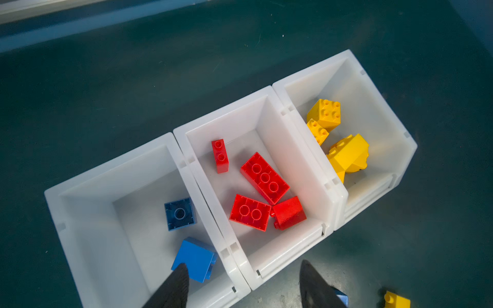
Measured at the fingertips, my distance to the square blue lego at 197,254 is 12.0 centimeters.
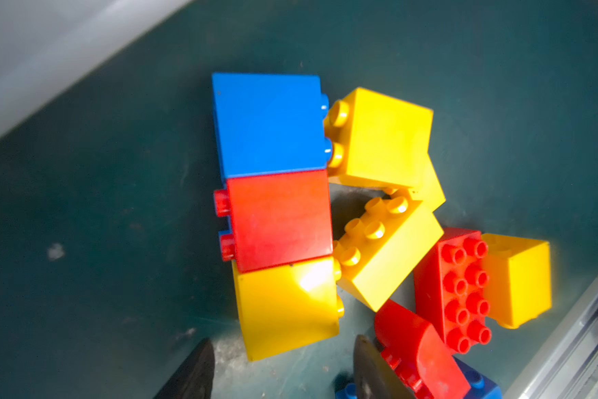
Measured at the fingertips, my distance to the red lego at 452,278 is 10.0 centimeters.
